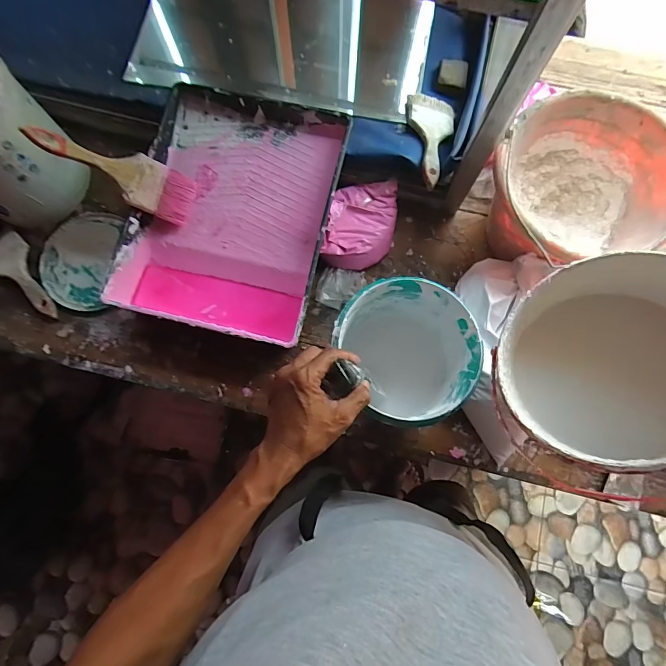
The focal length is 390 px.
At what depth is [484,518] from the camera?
49.13 inches

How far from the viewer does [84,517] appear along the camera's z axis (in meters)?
1.241

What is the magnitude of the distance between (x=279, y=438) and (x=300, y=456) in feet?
0.083

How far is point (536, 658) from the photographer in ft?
0.817

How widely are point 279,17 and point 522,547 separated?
1.655m

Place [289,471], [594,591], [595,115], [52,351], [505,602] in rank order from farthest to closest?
1. [594,591]
2. [52,351]
3. [595,115]
4. [289,471]
5. [505,602]

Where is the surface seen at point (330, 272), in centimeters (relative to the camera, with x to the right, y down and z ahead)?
(-0.4, -9.6, 62.6)

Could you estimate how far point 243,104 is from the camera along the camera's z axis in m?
0.611

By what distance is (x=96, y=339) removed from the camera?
0.614 metres

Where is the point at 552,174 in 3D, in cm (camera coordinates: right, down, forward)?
(33.6, -24.3, 60.6)

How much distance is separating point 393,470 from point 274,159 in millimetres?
1047

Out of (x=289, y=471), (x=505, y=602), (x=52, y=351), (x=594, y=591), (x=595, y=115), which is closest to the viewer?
(x=505, y=602)

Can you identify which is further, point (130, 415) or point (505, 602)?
point (130, 415)

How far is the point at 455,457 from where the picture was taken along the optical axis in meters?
0.571

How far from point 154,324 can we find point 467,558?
0.517 metres

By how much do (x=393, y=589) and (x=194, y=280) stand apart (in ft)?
1.701

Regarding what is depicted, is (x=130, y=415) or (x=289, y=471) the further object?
(x=130, y=415)

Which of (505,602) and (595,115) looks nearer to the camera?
(505,602)

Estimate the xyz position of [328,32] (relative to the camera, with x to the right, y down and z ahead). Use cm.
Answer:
(-1.1, -74.6, 98.0)

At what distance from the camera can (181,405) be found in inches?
56.08

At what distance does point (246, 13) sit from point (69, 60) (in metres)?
0.476

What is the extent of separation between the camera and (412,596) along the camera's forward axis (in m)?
0.252

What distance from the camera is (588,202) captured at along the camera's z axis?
1.992 ft
